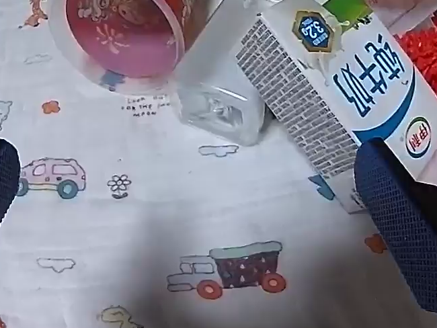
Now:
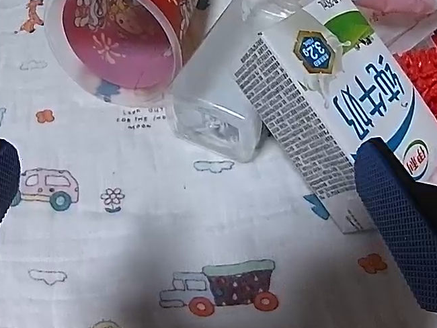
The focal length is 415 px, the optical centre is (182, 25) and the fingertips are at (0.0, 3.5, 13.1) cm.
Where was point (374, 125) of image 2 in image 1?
[375, 102]
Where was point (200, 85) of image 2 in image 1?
[202, 70]
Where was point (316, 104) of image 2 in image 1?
[317, 82]
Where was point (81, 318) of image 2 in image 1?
[89, 306]
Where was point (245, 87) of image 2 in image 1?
[247, 69]
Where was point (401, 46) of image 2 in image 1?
[401, 27]
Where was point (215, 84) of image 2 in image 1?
[218, 69]
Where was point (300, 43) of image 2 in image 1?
[299, 23]
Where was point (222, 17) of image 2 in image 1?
[223, 4]
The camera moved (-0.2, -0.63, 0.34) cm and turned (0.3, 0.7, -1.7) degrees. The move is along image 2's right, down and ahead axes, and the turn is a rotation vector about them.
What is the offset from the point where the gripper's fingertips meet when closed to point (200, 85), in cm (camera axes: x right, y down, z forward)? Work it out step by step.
Same point in image 1: (202, 70)
Lens distortion: small
Corrected for the turn = (202, 70) rotated by (-0.3, -0.7, 1.7) degrees = (196, 73)
Shift in y = 73 - 85 = -12 px
Pixels from centre = 73 - 25 = 48 px
Depth = (focal length * move down - pixels from centre * move ahead) / shift = (415 * (-0.63) - 48 * 0.34) / (-12) = (-261.45 - 16.32) / (-12) = -277.77 / (-12) = 23.1 cm
Right of the camera = (x - centre x) * depth / focal length = (200 - 182) * 23.1 / 415 = 1.0 cm
Down from the camera = (y - centre y) * depth / focal length = (85 - 25) * 23.1 / 415 = 3.3 cm
Offset = (right, down, depth) - fingertips = (1.0, 3.3, 23.1) - (0.0, 3.5, 13.1) = (1.0, -0.2, 10.0) cm
If I closed now, would that point be between the fingertips? no
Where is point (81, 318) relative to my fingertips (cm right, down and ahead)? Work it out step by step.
Same point in image 1: (89, 306)
Lens distortion: too large to triangulate
Depth by eye ≈ 16.0 cm
Right of the camera ≈ -4.9 cm
Down from the camera ≈ 14.2 cm
Offset = (right, down, depth) - fingertips = (-4.9, 14.2, 16.0) - (0.0, 3.5, 13.1) = (-4.9, 10.7, 2.9) cm
If I closed now, would that point be between the fingertips? no
